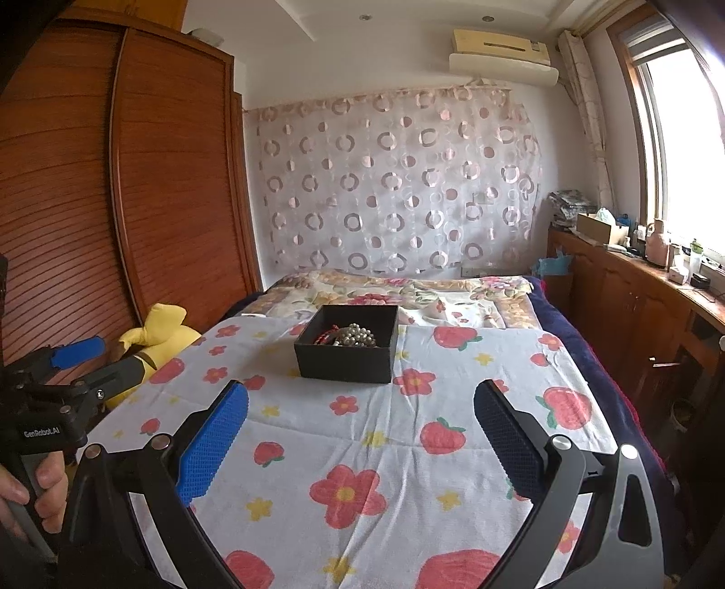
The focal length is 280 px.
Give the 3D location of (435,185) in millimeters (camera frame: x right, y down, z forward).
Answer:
(554, -896, 1912)

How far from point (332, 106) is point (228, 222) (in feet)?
4.449

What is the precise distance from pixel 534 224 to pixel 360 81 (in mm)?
1774

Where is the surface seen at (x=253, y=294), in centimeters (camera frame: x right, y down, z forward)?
(-58.0, -5.8, 142.6)

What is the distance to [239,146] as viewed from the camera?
1897 mm

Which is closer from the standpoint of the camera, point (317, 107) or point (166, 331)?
point (166, 331)

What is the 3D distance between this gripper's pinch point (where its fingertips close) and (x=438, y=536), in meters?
0.166

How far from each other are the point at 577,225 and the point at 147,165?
92.32 inches

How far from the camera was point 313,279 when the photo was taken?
4.907ft

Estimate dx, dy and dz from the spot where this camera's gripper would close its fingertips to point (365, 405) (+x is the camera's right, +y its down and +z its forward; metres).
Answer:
(0.004, 0.084, 0.193)

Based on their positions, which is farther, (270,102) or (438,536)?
(270,102)

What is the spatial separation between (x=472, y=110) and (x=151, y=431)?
238.6 cm

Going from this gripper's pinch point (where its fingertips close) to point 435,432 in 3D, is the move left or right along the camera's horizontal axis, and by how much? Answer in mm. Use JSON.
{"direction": "right", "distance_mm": 78}

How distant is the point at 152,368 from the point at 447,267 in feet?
6.739

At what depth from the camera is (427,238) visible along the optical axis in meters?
2.093

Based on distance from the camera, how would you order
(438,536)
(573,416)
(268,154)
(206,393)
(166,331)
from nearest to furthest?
(438,536), (573,416), (206,393), (166,331), (268,154)

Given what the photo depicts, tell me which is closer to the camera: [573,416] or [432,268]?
[573,416]

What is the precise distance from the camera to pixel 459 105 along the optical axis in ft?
5.272

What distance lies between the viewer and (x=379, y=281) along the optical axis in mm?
1539

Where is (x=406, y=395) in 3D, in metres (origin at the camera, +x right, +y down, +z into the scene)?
(0.056, 0.112, 0.332)

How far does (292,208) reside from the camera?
7.165ft

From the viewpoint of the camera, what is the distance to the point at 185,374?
0.392 metres

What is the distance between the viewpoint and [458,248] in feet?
6.784

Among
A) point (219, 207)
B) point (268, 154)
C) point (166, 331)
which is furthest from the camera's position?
point (268, 154)

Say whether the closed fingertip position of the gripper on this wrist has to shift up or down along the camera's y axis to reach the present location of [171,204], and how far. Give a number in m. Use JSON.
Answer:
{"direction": "up", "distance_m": 0.432}

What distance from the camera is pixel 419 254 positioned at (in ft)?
7.065

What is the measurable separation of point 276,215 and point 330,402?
2.208 m
